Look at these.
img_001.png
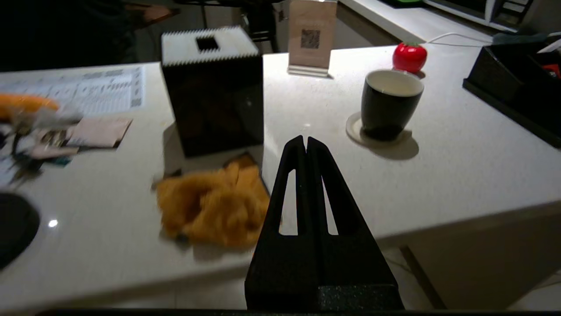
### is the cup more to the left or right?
Right

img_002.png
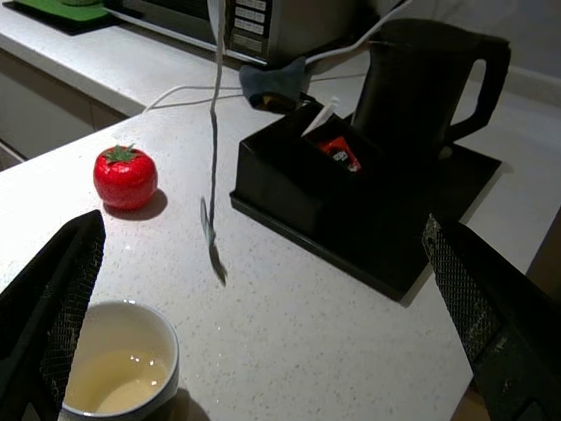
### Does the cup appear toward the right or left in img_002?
Left

